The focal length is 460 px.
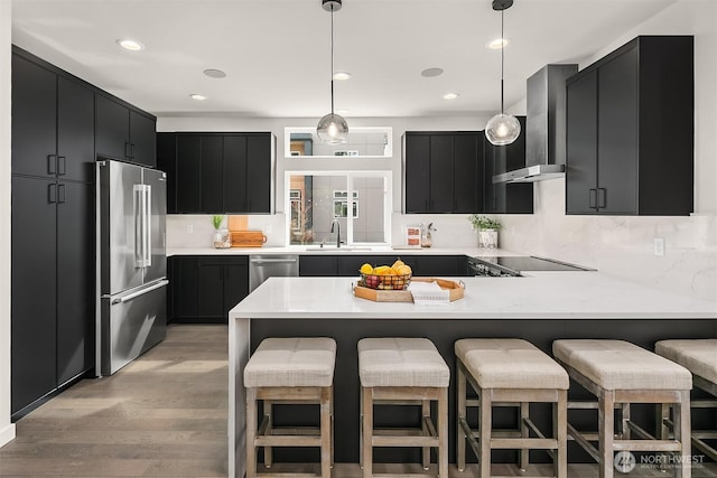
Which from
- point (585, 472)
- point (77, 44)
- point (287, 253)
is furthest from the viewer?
point (287, 253)

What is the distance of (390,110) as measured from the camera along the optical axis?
547 cm

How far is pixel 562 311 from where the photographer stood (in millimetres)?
2088

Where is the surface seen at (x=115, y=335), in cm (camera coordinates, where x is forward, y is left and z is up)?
(376, 198, -79)

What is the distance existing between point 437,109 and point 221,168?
2685 millimetres

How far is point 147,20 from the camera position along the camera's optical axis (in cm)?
303

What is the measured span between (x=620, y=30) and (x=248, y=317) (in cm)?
315

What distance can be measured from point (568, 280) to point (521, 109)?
2751 mm

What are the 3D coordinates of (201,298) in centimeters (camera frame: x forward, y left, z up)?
(539, 185, -70)

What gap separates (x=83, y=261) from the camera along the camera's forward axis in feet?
11.6

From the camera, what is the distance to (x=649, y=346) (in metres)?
2.40

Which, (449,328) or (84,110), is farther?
(84,110)

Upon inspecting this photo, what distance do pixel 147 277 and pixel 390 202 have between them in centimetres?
305

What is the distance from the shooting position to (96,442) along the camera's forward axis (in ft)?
8.58

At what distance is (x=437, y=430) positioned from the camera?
7.11 feet

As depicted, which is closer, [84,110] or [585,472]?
[585,472]

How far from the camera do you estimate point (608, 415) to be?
74.5 inches

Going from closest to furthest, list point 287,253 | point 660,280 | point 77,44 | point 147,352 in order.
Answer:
point 660,280 < point 77,44 < point 147,352 < point 287,253

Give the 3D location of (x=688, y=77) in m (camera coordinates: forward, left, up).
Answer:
(2.61, -1.87, 0.91)

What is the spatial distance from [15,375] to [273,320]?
174 centimetres

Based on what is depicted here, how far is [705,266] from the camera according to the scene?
2543 millimetres

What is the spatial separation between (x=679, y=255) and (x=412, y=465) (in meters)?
1.98

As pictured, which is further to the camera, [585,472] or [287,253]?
[287,253]
